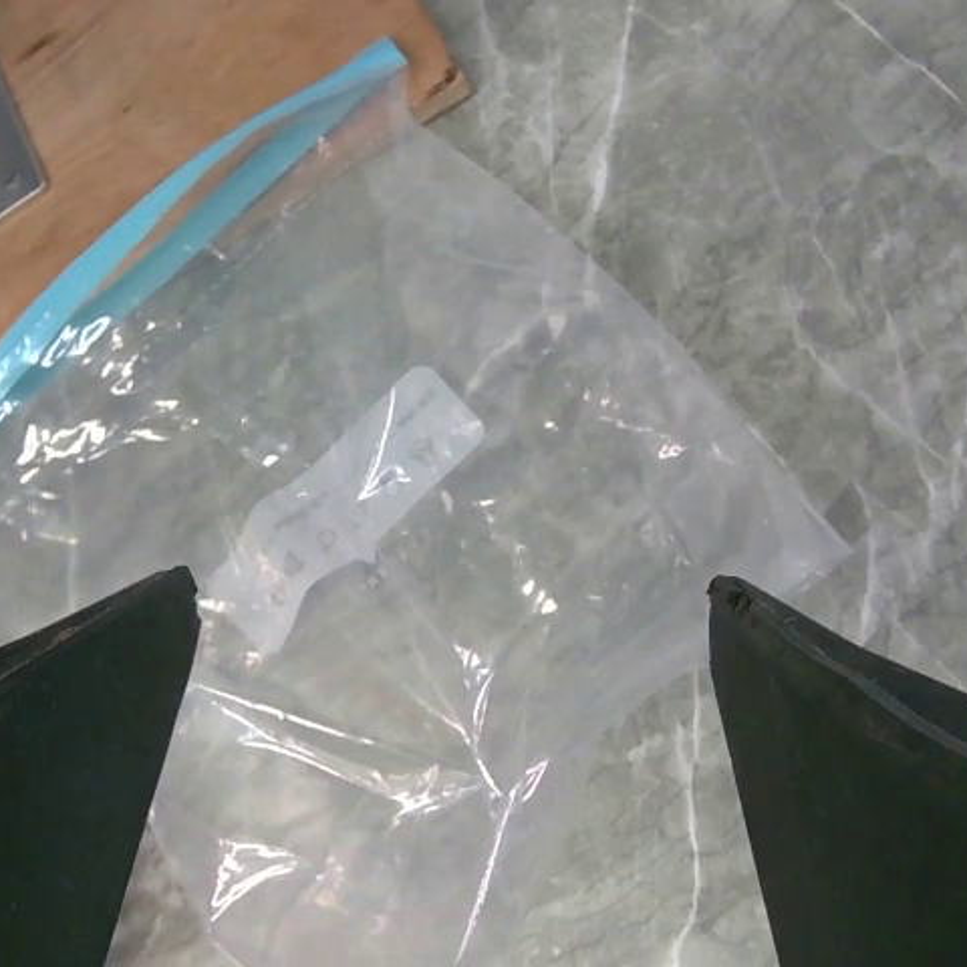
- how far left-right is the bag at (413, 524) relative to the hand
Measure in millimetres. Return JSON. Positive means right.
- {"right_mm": -17}
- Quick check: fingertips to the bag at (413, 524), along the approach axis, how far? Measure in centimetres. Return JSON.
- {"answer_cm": 10.8}
